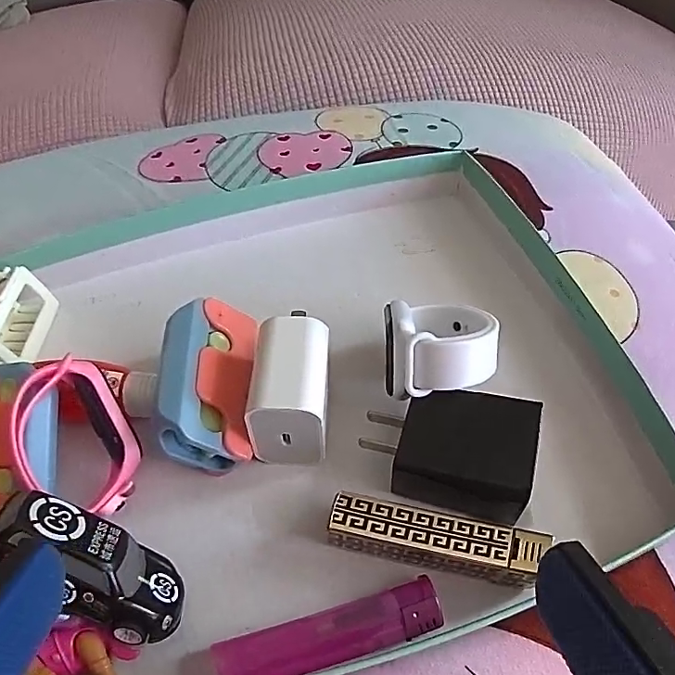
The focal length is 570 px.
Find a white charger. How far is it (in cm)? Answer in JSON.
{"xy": [286, 388], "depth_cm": 19.5}
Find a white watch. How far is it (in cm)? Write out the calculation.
Location: (443, 347)
Edges: (385, 350), (498, 347)
Apparent span = sqrt((498 - 385)**2 + (350 - 347)**2) = 113 px
Physical span ~ 4.3 cm
Depth = focal length * physical span / apparent span = 570 * 4.3 / 113 = 21.7 cm
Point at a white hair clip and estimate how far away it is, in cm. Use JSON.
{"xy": [6, 307], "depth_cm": 24.2}
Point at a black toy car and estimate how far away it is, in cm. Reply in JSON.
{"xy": [86, 561], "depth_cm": 16.3}
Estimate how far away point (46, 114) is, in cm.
46.0
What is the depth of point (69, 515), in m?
0.172
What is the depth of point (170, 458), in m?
0.228
